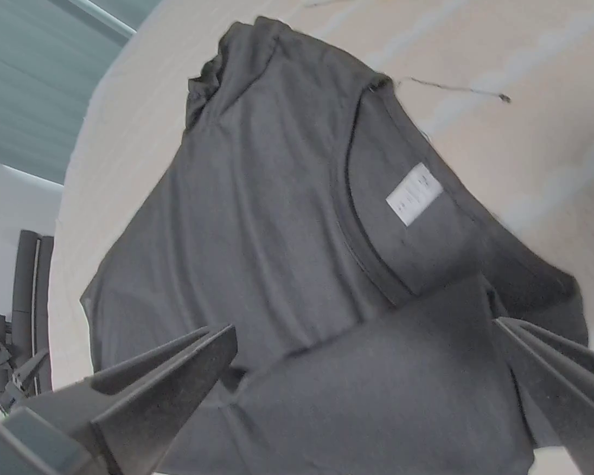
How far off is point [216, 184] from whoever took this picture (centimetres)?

Around 26.7 centimetres.

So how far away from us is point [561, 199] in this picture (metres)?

Around 0.101 metres.

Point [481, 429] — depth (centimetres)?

Around 10.6 centimetres.

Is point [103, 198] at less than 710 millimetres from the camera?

Yes.

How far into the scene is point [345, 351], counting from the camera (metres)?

Around 0.160 metres.

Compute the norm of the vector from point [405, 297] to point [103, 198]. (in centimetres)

Around 62.3 centimetres.

